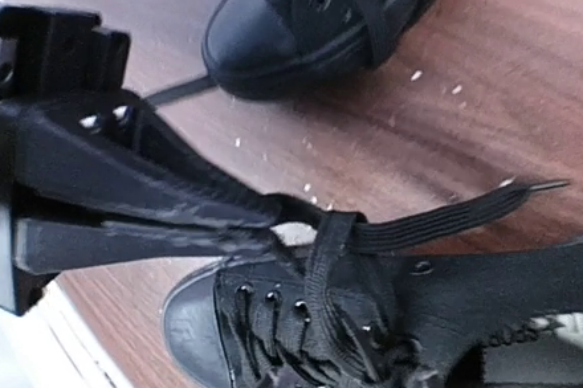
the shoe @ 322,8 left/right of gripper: left
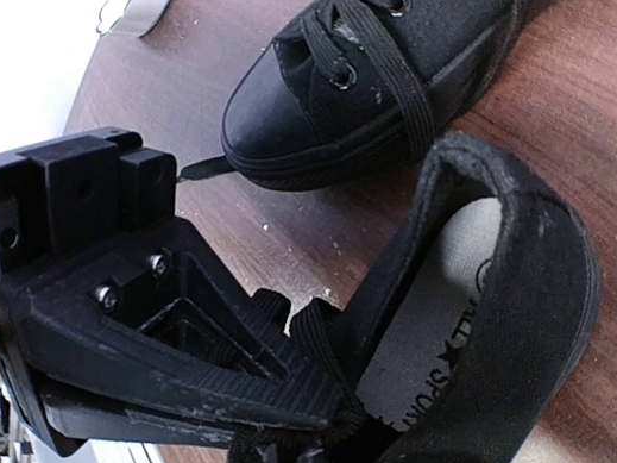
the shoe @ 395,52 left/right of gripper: right
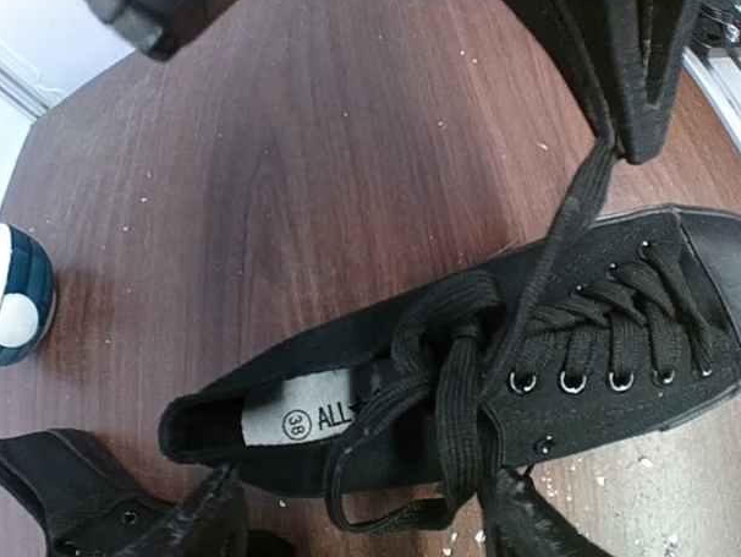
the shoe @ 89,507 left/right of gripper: left
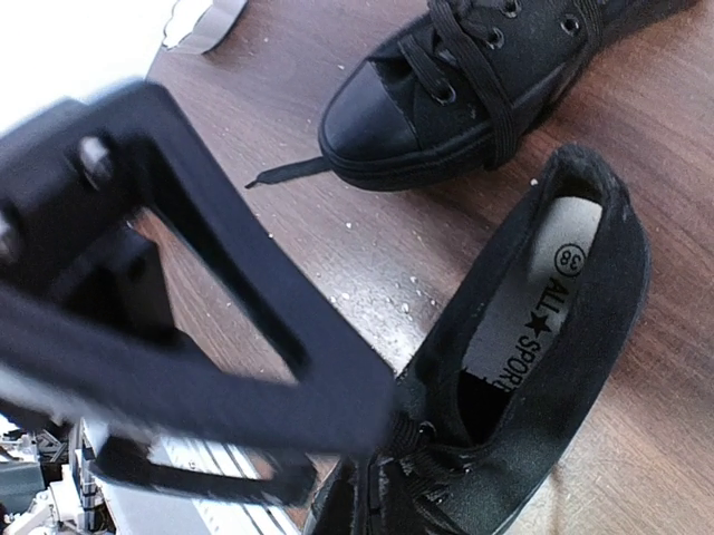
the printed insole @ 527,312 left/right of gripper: right
